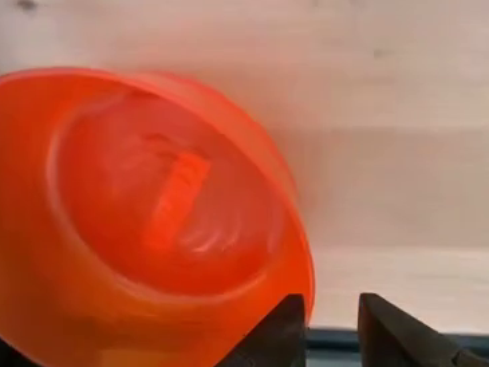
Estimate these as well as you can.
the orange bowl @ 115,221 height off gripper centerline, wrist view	up by 0.005 m
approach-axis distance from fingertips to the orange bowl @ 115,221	0.063 m
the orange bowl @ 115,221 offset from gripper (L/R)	left by 0.078 m
